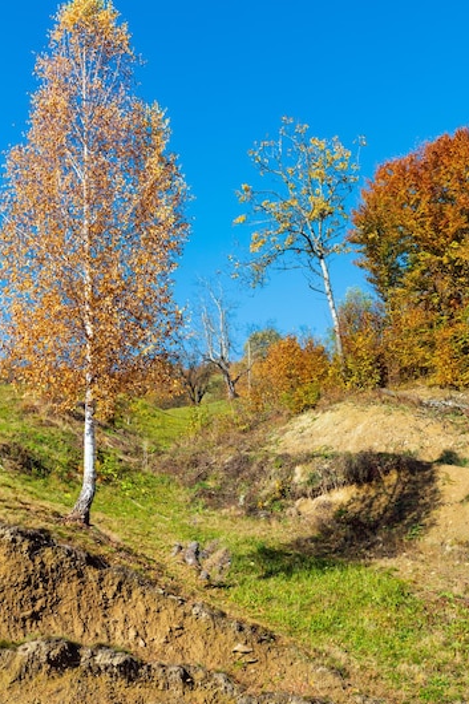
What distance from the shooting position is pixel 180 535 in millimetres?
17852

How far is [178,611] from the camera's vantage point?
9.18 m

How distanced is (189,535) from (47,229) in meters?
10.9

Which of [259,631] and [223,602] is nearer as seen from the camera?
[259,631]

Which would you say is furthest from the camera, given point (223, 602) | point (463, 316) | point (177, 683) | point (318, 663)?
point (463, 316)

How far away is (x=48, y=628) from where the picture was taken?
8133 millimetres

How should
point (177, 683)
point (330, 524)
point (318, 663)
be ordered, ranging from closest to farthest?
point (177, 683)
point (318, 663)
point (330, 524)

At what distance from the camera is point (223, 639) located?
8.91 meters

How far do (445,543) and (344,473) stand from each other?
193 inches

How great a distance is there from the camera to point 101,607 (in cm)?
878

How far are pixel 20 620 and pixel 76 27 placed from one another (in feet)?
44.5

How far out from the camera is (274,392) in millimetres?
34226

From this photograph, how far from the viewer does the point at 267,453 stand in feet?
80.7

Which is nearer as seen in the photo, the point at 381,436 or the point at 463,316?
the point at 381,436

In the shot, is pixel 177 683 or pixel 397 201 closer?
pixel 177 683

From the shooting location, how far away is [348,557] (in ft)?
49.7

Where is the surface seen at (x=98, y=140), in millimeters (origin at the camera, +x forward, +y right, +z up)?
(13233, -3387, 5306)

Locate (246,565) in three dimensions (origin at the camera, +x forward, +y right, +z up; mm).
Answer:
(14719, 334, -5783)

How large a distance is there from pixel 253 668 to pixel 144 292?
7.59 metres

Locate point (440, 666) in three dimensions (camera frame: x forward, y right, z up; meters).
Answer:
(9.05, 3.46, -5.26)

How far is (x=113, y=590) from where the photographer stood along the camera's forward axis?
9.12m

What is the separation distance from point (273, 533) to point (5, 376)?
10.3m

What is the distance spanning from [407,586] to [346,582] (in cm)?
145
